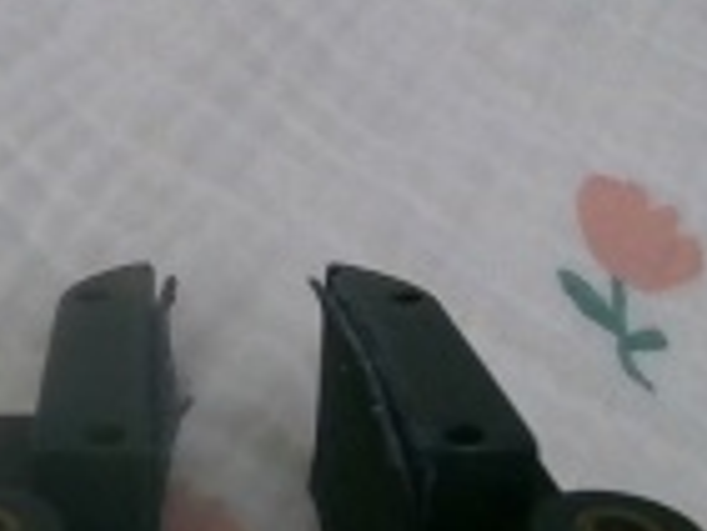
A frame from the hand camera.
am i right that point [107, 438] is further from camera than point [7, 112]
No.
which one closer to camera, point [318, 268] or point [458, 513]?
point [458, 513]
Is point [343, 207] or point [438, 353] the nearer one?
point [438, 353]
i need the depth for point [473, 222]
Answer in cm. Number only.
17.2
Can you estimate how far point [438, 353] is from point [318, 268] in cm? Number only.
6.8
